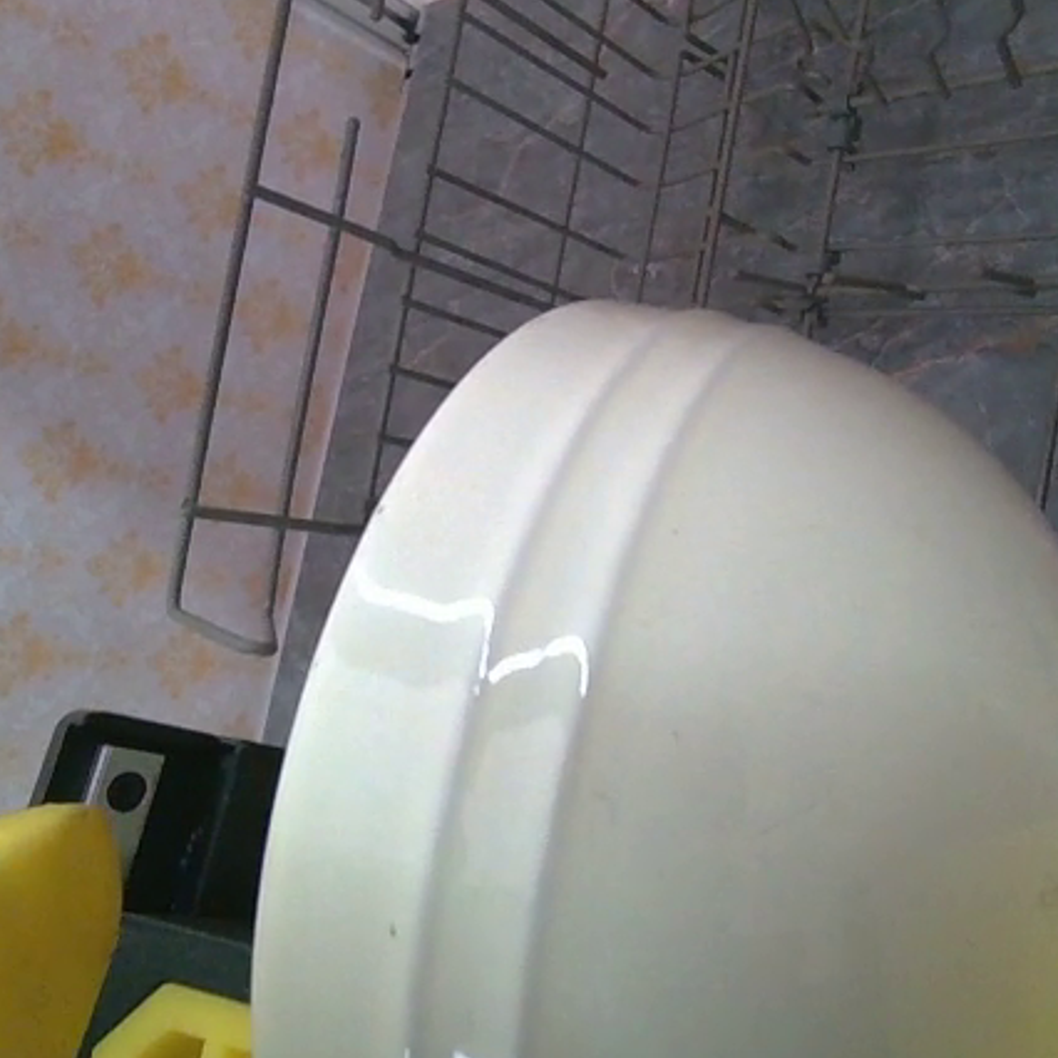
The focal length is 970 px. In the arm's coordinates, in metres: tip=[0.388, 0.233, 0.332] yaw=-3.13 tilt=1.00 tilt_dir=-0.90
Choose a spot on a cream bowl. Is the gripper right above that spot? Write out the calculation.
Cream bowl: pixel (714, 716)
Spot straight below the gripper: (602, 848)
Gap right in the image ~ 0.026 m
Gap up in the image ~ 0.011 m
Image right, in the arm's axes = (cos(yaw), sin(yaw)) = (cos(-3.13), sin(-3.13)) = (-1.000, -0.012)
Image up, in the arm's axes = (-sin(yaw), cos(yaw)) = (0.012, -1.000)
Move = gap right * image right + gap up * image up = 0.026 * (-1.000, -0.012) + 0.011 * (0.012, -1.000) = (-0.026, -0.011) m
Goal = tip + move = (0.388, 0.233) + (-0.026, -0.011) = (0.362, 0.222) m
Length of the move = sqrt((-0.026)**2 + (-0.011)**2) = 0.028 m
Lined up (within 0.02 m)? 0.028 >= 0.02, so no
